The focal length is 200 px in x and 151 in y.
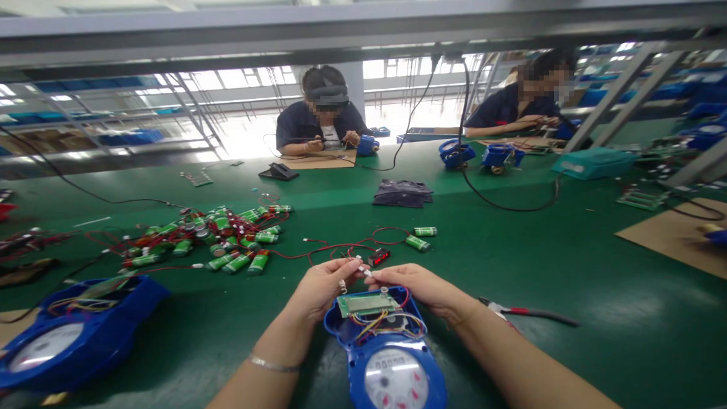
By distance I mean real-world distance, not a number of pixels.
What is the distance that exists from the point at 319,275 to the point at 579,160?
913 millimetres

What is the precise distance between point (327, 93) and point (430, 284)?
0.934m

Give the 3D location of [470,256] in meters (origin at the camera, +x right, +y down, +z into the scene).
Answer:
(0.211, 0.136, 0.408)

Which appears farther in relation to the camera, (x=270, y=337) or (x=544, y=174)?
(x=544, y=174)

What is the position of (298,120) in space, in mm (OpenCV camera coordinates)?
(-332, -563, 1020)

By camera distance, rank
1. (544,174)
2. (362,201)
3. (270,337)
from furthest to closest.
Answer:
(544,174) > (362,201) > (270,337)

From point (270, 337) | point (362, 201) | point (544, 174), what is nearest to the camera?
point (270, 337)

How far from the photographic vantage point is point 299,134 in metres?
1.041

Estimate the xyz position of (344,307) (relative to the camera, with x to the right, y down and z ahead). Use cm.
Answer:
(-2.1, 15.3, 22.5)

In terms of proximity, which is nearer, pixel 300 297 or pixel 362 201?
pixel 300 297

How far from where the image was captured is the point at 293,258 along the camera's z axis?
1.377ft

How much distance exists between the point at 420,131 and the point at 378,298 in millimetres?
2149

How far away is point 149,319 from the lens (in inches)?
12.53

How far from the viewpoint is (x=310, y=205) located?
62.6cm

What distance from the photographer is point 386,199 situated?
598mm

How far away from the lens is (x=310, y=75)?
0.798m

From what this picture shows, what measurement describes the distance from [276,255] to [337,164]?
0.618m

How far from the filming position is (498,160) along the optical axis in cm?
72.5

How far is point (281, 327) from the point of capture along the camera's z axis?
0.768ft

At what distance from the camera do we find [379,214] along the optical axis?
1.830 ft

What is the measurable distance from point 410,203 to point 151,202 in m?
0.870

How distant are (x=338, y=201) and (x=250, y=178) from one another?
0.460 m

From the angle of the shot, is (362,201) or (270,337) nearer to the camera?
(270,337)
